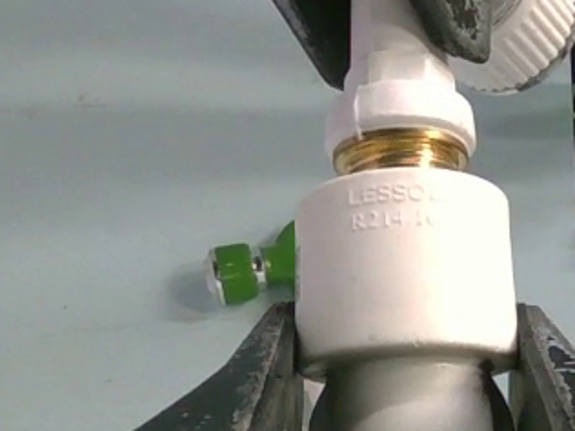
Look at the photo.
Compared with point (79,319), point (188,106) is farther from the lens by 10.1 cm.
The scene depth at point (466,290) is 11.6 cm.
Between point (239,175) and point (248,95), the distance is 8.3 cm.
From the lens, point (248,95) is about 65.5 cm away.
Between point (26,6) and point (239,175), the nearer to the camera turns out to be point (239,175).
The range from the camera to point (84,6) is 75.3 cm.
The direct distance between point (466,290) and point (84,6) works out to 69.9 cm.
